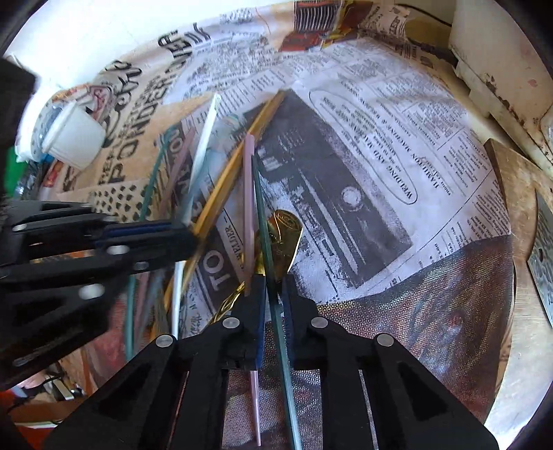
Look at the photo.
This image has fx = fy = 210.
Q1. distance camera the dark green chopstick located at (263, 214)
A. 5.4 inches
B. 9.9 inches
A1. A

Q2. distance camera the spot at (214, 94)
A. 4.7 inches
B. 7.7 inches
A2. B

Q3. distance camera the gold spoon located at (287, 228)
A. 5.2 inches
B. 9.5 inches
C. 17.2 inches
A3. A

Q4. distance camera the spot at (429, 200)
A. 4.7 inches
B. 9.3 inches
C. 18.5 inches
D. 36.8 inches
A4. A

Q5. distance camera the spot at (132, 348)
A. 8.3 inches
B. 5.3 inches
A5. B

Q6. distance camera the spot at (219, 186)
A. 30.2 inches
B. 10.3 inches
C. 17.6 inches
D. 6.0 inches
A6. D

